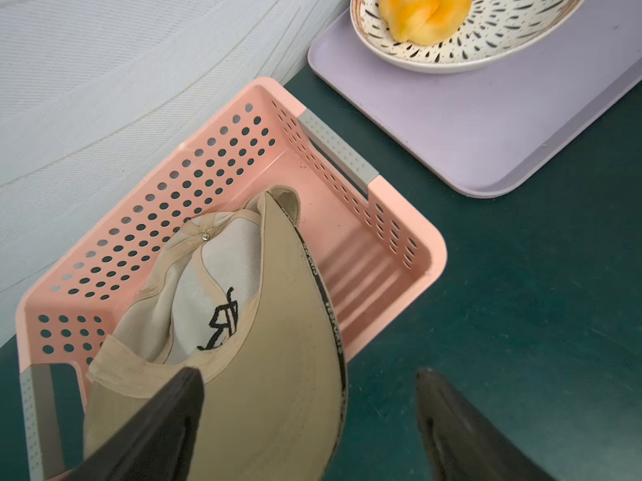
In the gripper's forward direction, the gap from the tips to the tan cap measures 3 cm.
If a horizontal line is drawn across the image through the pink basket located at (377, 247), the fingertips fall below it.
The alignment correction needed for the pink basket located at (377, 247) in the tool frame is 6 cm to the right and 3 cm down.
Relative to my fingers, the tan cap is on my left.
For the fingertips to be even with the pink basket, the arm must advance 14 cm.
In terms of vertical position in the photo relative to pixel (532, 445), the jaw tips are further up.
